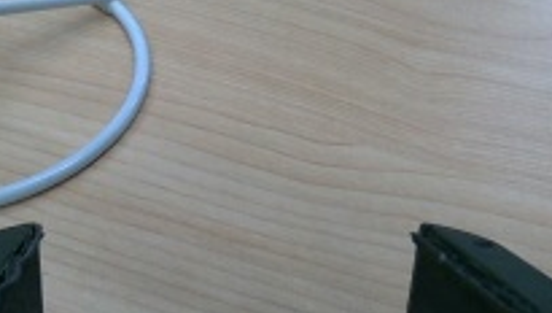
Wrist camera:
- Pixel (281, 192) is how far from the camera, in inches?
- 7.0 inches
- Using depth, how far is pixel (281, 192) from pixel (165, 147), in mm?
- 40 millimetres
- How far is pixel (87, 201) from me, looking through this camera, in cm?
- 16.6 centimetres
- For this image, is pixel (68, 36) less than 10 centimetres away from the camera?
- No
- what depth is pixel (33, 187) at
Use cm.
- 16.3 centimetres
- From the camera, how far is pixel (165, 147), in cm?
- 18.5 centimetres
